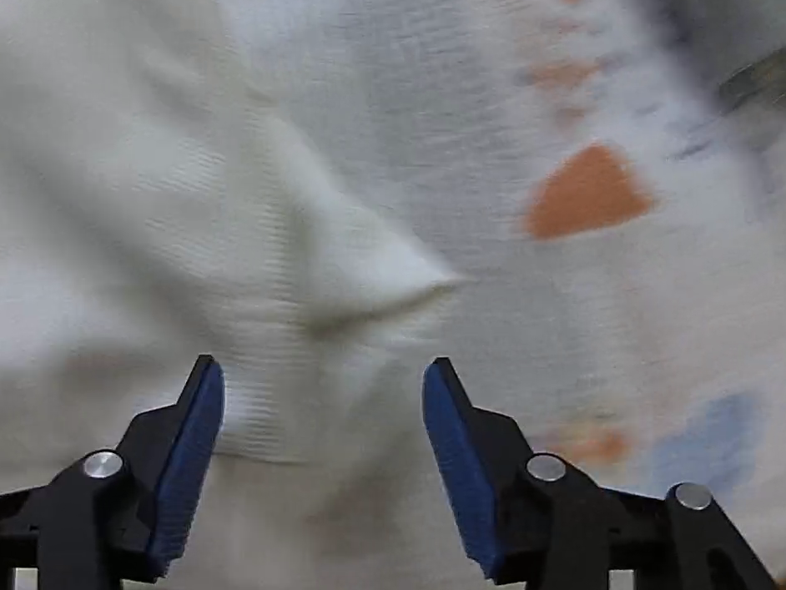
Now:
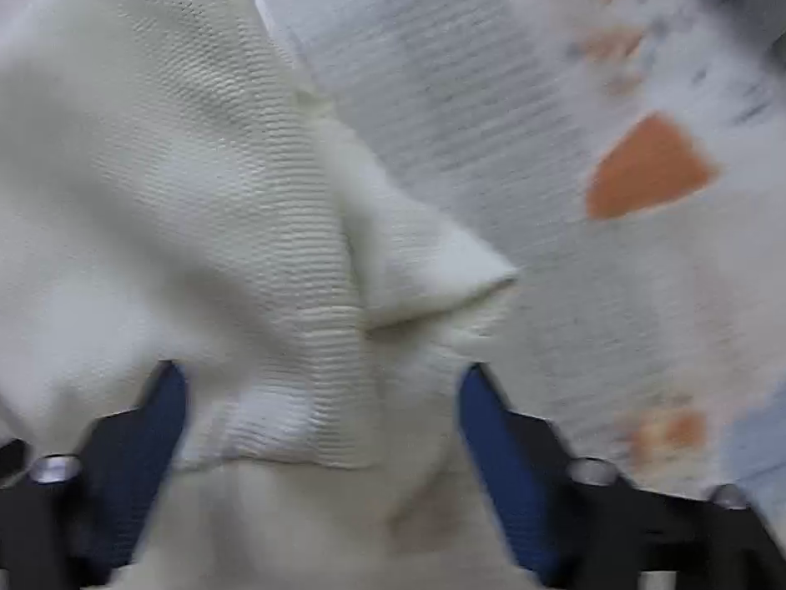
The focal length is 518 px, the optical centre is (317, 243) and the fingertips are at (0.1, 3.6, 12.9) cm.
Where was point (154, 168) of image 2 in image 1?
[106, 154]
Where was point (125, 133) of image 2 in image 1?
[80, 116]
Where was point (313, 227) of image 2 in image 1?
[258, 222]
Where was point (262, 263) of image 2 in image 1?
[205, 252]
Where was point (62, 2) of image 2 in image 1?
out of view
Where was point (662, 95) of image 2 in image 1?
[608, 126]
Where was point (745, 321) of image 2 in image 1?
[675, 346]
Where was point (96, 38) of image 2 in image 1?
[60, 21]
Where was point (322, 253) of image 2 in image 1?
[266, 248]
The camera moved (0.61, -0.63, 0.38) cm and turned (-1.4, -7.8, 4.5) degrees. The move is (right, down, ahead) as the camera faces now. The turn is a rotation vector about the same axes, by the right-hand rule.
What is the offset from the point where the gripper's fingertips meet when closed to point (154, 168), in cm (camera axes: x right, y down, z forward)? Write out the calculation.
In image 1: (106, 154)
Lens distortion: too large to triangulate
Estimated depth ≈ 18.0 cm
Right of the camera ≈ -5.9 cm
Down from the camera ≈ -2.7 cm
From the fingertips = (right, down, depth) − fingertips = (-5.9, -2.7, 18.0) − (0.1, 3.6, 12.9) = (-6.0, -6.3, 5.1) cm
If I closed now, would that point be between the fingertips? no
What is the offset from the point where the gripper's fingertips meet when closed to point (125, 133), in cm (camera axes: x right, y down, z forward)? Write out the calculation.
In image 1: (80, 116)
Lens distortion: too large to triangulate
Estimated depth ≈ 18.4 cm
Right of the camera ≈ -7.3 cm
Down from the camera ≈ -4.2 cm
From the fingertips = (right, down, depth) − fingertips = (-7.3, -4.2, 18.4) − (0.1, 3.6, 12.9) = (-7.4, -7.8, 5.5) cm
If I closed now, would that point be between the fingertips? no
